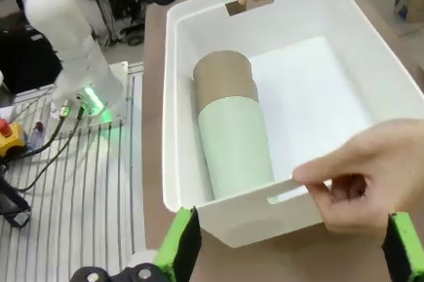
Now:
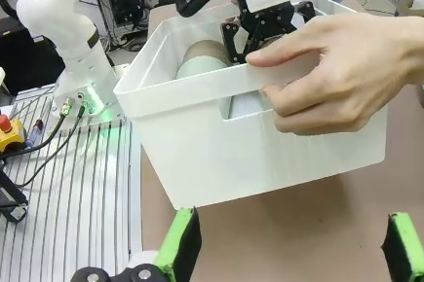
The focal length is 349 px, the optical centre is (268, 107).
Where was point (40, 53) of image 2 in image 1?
[38, 52]
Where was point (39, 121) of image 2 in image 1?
[39, 123]
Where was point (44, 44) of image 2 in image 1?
[42, 42]
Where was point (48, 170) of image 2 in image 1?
[50, 173]
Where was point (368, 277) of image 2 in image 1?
[372, 278]
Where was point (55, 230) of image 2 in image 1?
[59, 234]
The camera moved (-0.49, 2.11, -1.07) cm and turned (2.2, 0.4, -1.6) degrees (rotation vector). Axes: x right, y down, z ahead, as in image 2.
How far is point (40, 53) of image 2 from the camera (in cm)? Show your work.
Same point in image 1: (38, 52)
Lens distortion: too large to triangulate
Depth: about 193.5 cm
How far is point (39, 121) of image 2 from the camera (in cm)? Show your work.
Same point in image 1: (39, 123)
Lens distortion: too large to triangulate
Depth: about 84.6 cm
